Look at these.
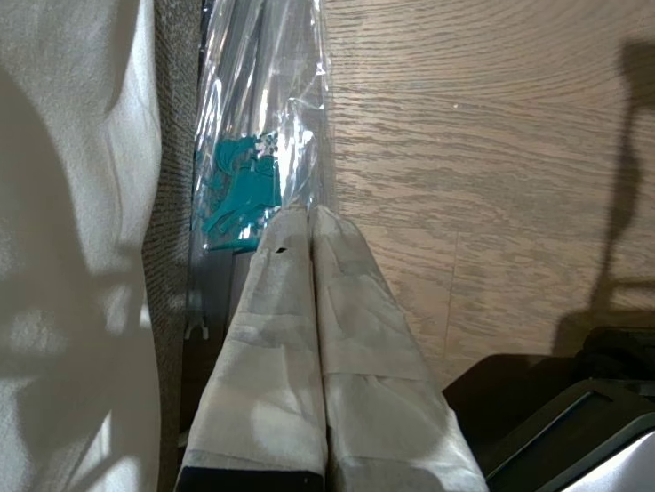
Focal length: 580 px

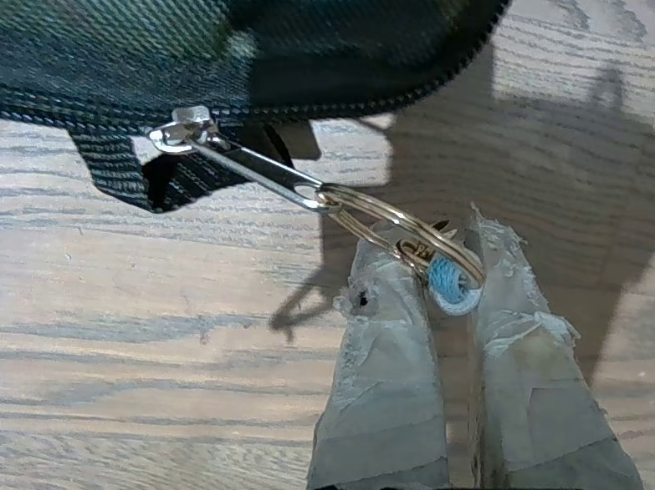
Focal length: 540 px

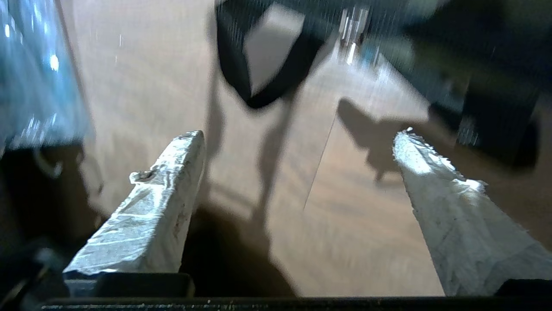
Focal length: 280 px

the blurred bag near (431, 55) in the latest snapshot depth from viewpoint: 0.10 m.
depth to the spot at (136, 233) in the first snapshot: 0.20 m.
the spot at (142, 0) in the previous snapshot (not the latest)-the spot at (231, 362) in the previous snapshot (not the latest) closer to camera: The spot at (142, 0) in the previous snapshot (not the latest).
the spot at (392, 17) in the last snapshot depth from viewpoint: 0.10 m.
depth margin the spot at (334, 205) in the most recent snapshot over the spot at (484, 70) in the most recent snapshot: 0.23 m.
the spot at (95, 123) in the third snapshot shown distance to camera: 0.51 m.
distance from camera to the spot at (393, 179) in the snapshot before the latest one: 0.27 m.
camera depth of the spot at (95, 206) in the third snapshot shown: 0.64 m.
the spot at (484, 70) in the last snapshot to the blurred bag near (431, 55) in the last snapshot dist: 0.02 m.
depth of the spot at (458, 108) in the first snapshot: 0.58 m.
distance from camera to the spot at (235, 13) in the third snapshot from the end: 0.50 m.
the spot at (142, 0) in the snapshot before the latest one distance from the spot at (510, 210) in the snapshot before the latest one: 0.22 m.
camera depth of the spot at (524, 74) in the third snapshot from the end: 0.59 m.
